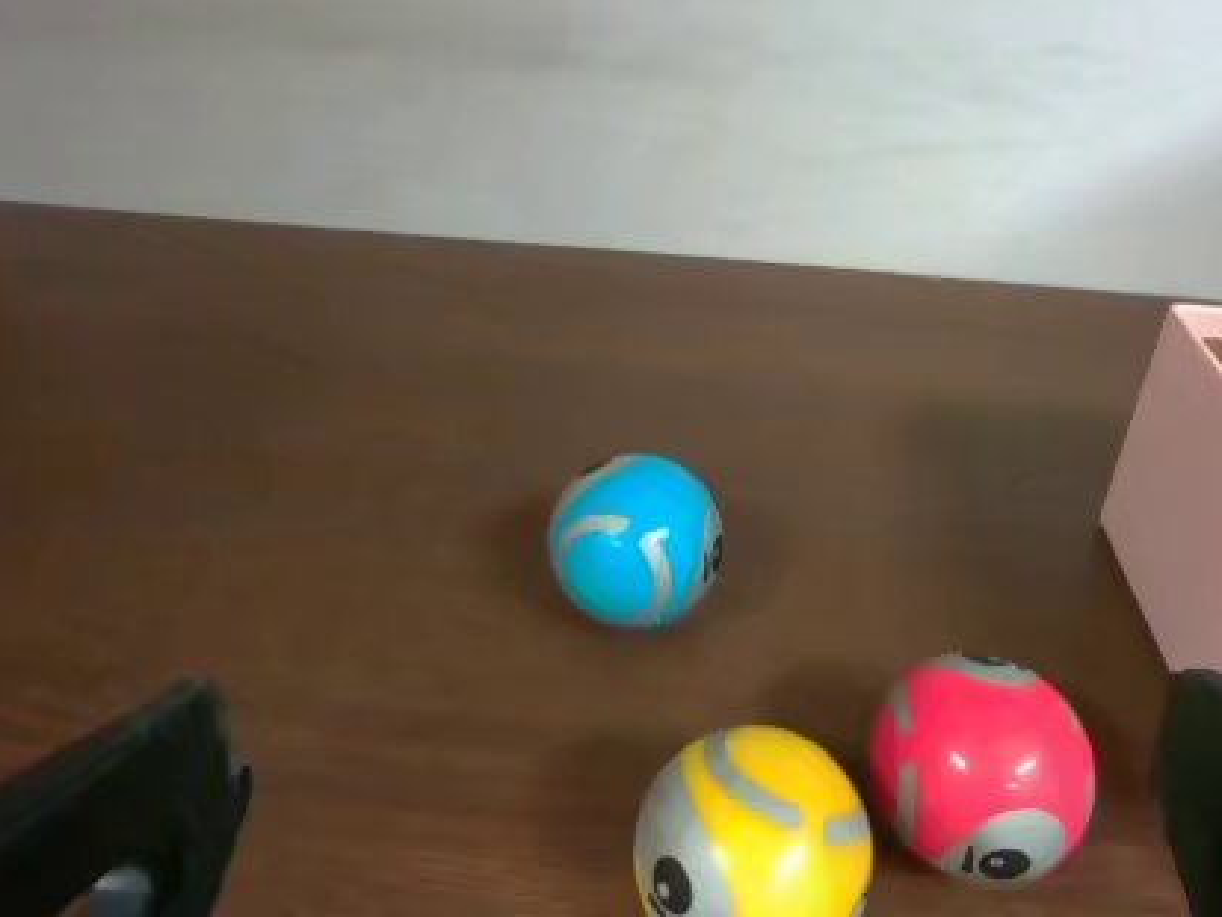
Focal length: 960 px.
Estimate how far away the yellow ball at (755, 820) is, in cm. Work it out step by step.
Physical size ≈ 5.5 cm
Edges: (640, 820), (865, 820)
Apparent size = 865 − 640 = 225 px
Depth = focal length × physical size / apparent size = 960 × 5.5 / 225 = 23.5 cm
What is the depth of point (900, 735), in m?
0.261
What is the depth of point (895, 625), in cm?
35.2
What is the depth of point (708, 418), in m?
0.471
